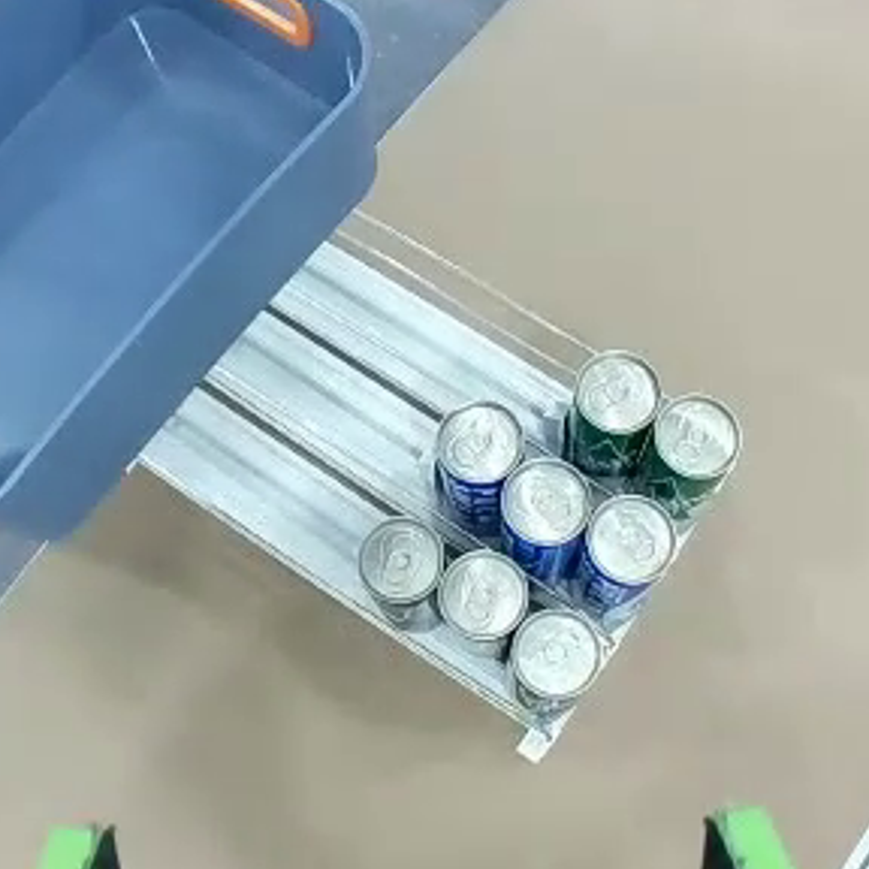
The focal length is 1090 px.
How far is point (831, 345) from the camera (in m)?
0.77
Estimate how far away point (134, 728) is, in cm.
73.6
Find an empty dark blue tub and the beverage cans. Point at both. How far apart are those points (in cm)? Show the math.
Empty dark blue tub: at (46, 221), depth ≈ 56.5 cm
Beverage cans: at (541, 511), depth ≈ 60.7 cm
Difference in the image plane ≈ 31.8 cm
Depth difference = 60.7 - 56.5 = 4.2 cm
Total distance = √(difference in the image plane² + depth difference²) = √(31.8² + 4.2²) = 32.1 cm
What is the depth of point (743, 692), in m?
0.71
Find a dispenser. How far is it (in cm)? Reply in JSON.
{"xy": [336, 342], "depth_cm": 79.6}
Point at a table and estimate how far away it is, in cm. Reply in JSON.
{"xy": [864, 221], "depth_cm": 80.0}
